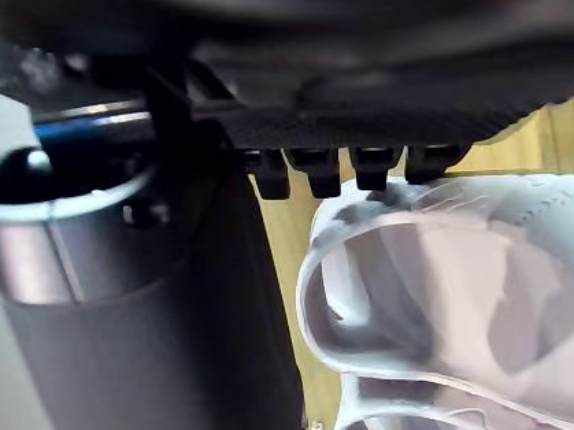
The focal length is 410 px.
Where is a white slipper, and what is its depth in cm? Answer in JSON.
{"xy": [559, 297], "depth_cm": 9.9}
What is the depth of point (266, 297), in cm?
6.4
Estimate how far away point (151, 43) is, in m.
0.05
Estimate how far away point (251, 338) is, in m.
0.06
